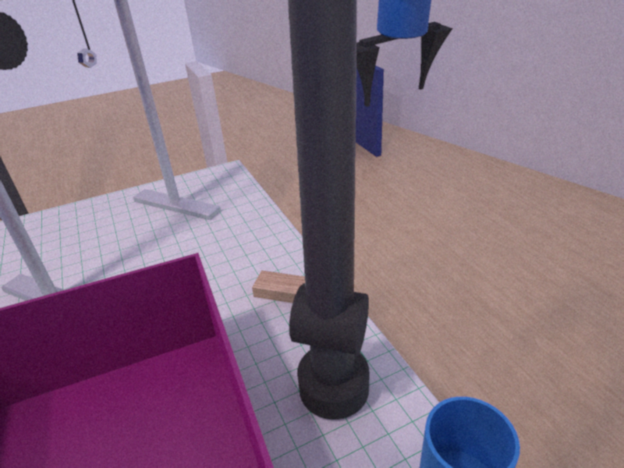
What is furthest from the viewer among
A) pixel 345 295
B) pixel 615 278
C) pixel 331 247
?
pixel 615 278

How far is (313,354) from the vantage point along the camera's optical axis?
415 mm

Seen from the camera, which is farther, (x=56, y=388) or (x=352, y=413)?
(x=56, y=388)

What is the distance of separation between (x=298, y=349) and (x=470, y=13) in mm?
2543

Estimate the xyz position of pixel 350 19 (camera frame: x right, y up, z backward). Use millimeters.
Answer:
(22, 124, -267)

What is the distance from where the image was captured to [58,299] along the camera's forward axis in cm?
42.9

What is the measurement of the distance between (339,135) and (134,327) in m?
0.314

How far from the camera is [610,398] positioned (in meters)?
1.430

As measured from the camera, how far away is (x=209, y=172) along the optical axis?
2.847ft

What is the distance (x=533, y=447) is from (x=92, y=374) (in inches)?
50.59

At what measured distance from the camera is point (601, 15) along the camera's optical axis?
2.064 meters

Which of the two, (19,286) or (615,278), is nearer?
(19,286)

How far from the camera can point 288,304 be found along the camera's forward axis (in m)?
0.568

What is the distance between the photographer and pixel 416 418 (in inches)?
17.09

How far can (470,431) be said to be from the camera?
38.1 cm

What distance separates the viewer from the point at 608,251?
2.000 m

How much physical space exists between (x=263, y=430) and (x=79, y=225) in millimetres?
494

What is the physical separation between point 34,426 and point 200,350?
16.9 centimetres

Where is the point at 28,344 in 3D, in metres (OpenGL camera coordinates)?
(-0.270, -0.105, -0.442)

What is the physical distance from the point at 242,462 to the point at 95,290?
20.8 cm

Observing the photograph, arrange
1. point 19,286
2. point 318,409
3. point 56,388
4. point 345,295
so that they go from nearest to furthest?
1. point 345,295
2. point 318,409
3. point 56,388
4. point 19,286

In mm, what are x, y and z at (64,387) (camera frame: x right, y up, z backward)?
(-259, -160, -484)

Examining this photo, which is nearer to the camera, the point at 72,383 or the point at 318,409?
the point at 318,409
